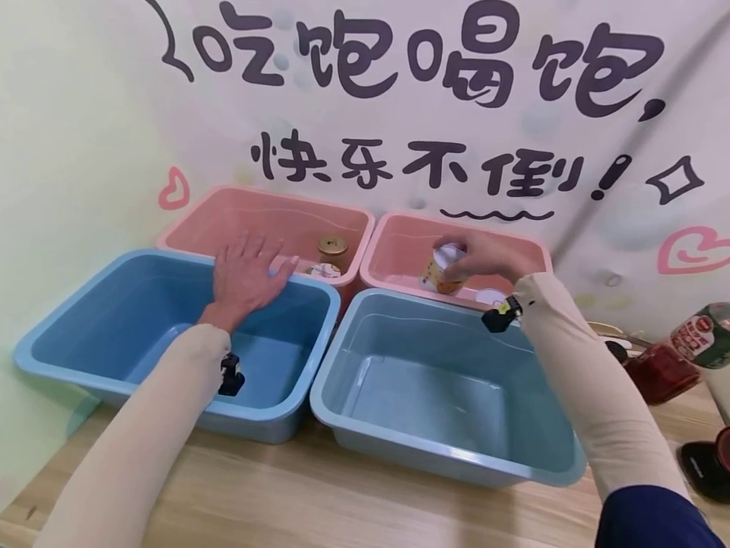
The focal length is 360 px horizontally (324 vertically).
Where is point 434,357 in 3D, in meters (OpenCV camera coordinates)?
(0.122, 0.162, 0.631)

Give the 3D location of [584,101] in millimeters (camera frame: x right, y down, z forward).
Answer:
(290, -252, 459)

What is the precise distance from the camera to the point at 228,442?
1.784 feet

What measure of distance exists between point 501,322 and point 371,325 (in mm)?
231

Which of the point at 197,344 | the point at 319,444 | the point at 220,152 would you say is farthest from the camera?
the point at 220,152

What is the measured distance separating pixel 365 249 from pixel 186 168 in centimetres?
33.3

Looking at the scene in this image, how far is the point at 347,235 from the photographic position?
744mm

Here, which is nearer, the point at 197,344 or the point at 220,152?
the point at 197,344

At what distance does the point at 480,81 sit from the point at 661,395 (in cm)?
63.9

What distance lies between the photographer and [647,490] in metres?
0.255

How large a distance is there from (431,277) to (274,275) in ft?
0.770

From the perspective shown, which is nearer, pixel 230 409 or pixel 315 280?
pixel 230 409

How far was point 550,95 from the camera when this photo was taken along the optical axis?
0.476 meters

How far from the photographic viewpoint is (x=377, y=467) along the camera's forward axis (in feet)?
1.732

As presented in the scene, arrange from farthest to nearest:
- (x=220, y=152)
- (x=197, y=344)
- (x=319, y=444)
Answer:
(x=220, y=152) → (x=319, y=444) → (x=197, y=344)

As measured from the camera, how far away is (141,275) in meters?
0.585

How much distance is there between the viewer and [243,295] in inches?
19.77

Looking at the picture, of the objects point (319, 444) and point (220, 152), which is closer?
point (319, 444)

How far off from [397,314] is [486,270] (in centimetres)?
17.1

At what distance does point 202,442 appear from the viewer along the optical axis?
544 millimetres

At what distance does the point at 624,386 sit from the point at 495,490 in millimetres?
309

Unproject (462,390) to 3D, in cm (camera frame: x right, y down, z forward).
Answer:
(17.1, 22.5, 62.3)

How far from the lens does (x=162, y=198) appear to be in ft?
1.953
